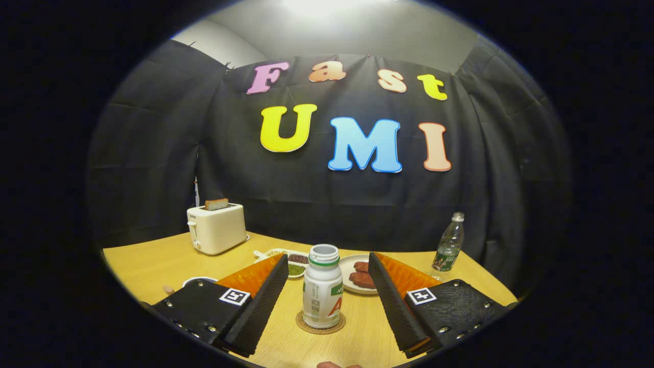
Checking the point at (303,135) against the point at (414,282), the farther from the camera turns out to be the point at (303,135).
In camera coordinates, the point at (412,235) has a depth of 66 cm.
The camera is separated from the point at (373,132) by 66 cm.
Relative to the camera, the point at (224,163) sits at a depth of 75 cm.
